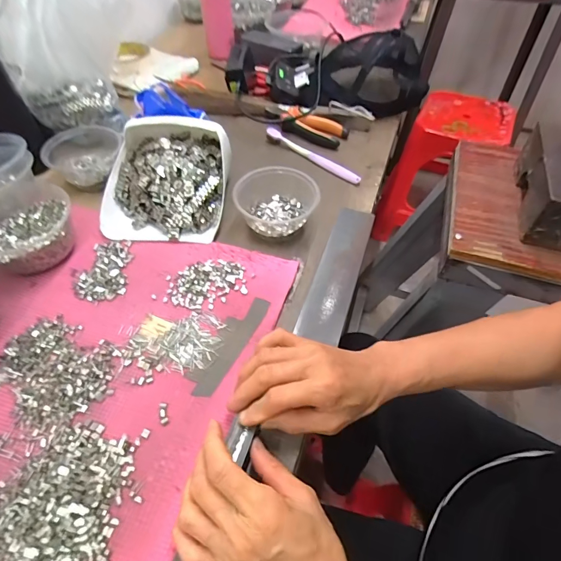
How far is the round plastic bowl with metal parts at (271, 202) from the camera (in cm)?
49.0
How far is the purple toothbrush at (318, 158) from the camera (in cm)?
58.8
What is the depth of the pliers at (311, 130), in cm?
64.3
